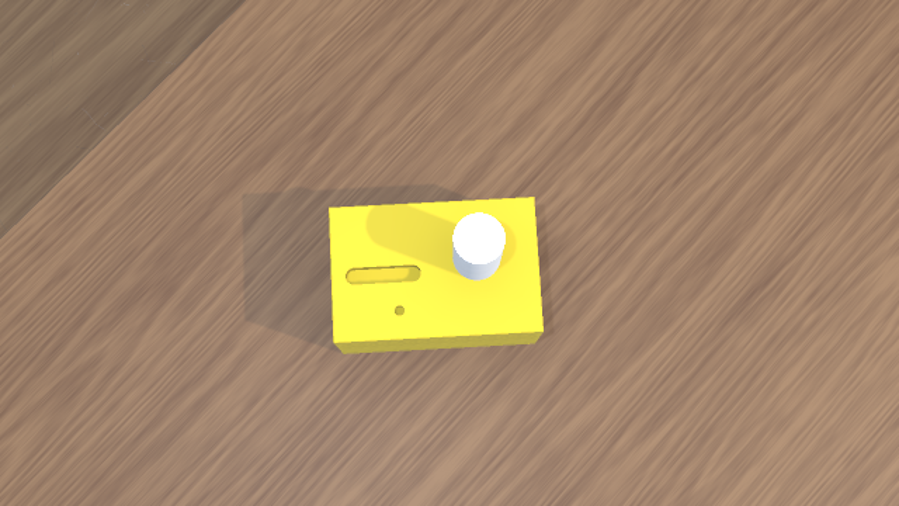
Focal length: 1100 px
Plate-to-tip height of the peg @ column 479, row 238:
0.05 m
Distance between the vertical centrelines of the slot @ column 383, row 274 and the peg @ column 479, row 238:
0.05 m
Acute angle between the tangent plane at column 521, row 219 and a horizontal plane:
0 degrees
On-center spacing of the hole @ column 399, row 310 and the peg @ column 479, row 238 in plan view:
0.05 m
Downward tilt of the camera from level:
79 degrees
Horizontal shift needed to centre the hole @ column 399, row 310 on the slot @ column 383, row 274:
0.02 m
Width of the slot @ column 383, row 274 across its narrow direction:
0.01 m
